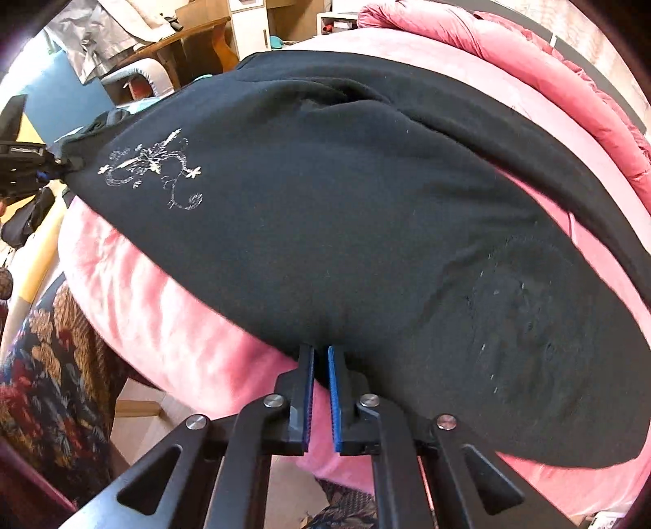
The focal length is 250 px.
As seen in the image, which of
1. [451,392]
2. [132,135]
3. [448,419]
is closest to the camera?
[448,419]

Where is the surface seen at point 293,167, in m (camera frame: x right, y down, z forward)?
(-0.017, -0.075, 0.149)

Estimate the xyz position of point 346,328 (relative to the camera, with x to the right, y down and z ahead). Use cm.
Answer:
(1.3, 2.3, 12.7)

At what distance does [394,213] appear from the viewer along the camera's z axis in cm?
13.8

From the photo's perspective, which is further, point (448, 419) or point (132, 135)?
point (132, 135)

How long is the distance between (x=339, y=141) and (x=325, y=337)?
132 mm

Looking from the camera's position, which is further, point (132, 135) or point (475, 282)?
point (132, 135)

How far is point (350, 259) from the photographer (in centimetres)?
13.3

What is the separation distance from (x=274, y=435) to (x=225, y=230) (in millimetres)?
114

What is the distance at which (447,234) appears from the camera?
13.3 centimetres

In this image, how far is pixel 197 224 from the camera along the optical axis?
0.456 feet

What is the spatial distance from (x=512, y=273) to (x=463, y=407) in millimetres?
88

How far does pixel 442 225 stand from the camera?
13.5 centimetres

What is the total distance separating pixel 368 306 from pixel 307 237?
50 millimetres

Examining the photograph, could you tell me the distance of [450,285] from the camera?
12.8cm

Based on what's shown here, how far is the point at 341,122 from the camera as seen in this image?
157mm

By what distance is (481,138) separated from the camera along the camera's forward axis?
0.161m

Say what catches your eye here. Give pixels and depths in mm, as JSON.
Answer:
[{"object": "black pants", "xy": [334, 228], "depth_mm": 137}]
